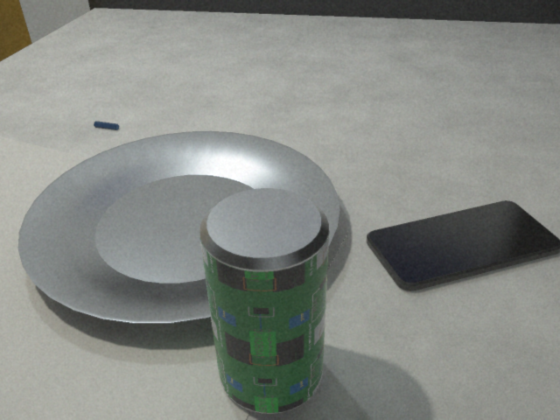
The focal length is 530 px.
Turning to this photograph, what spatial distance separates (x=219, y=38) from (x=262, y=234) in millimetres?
692

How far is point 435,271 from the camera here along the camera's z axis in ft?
1.320

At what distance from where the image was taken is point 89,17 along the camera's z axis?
994 millimetres

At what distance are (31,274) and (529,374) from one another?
1.137ft

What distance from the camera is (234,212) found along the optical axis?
27.4 cm

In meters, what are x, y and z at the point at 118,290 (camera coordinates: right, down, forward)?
(-0.119, 0.059, 0.387)

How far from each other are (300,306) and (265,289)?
0.081ft

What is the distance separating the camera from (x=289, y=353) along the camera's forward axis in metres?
0.282

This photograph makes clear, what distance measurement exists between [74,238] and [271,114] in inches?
11.63

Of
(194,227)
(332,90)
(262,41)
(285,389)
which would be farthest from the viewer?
(262,41)

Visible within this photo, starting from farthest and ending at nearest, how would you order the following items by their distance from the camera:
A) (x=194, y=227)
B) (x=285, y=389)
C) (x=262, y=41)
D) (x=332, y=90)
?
(x=262, y=41)
(x=332, y=90)
(x=194, y=227)
(x=285, y=389)

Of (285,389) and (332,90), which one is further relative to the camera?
(332,90)

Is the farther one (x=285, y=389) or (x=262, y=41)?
(x=262, y=41)

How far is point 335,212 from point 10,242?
11.03 inches

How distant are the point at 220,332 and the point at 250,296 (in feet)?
0.143

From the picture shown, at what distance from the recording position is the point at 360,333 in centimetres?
36.6

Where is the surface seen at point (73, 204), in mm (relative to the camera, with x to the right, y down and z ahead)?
(-187, -5, 473)

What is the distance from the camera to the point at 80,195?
1.587ft

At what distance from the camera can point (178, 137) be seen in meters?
0.554

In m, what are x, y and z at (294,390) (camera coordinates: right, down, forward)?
(0.008, 0.103, 0.303)

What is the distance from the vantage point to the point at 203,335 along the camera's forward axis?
1.196 feet

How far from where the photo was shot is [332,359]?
13.73 inches
